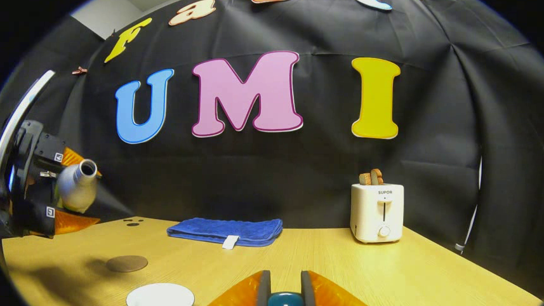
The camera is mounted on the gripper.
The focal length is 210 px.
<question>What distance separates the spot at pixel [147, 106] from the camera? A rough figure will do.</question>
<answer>Its depth is about 0.74m.</answer>
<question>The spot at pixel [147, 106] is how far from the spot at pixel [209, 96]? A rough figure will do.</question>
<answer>Straight line: 0.31m.</answer>
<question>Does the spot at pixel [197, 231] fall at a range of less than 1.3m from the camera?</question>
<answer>Yes</answer>
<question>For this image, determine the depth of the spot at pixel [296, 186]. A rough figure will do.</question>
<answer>About 0.69m from the camera.</answer>
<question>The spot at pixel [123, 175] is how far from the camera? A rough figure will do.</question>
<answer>It's roughly 0.79m from the lens.</answer>
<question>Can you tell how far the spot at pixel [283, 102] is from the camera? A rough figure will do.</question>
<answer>That's 0.67m.</answer>
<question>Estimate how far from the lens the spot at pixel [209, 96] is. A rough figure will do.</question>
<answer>Estimated at 0.71m.</answer>
